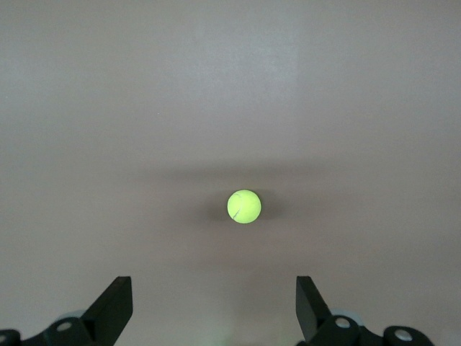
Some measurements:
- distance, fingertips to the tennis ball (centimeters): 34.9
